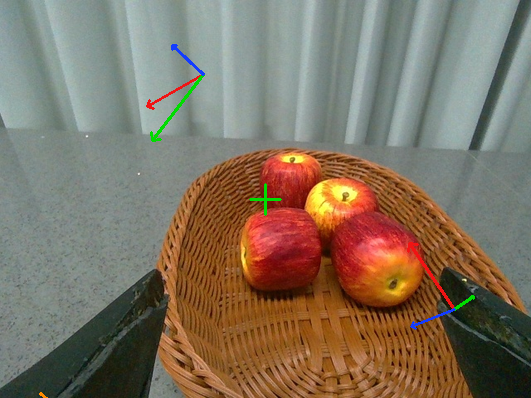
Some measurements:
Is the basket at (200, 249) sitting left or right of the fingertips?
left
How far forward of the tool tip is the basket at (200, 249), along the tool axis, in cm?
15.2
